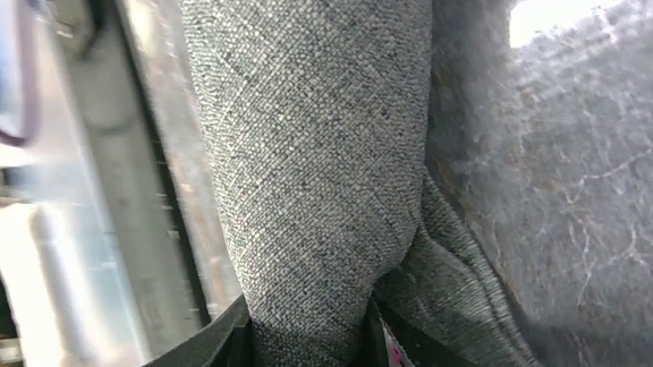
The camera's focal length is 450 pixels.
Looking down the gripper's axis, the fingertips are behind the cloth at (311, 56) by 9 mm.
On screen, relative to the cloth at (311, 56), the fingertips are lower.
